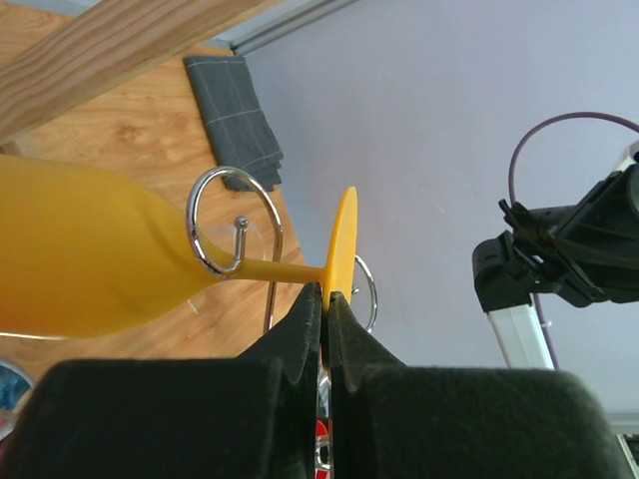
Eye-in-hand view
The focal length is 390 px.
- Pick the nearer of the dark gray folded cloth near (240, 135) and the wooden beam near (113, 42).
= wooden beam
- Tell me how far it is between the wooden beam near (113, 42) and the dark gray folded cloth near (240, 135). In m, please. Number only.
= 0.480
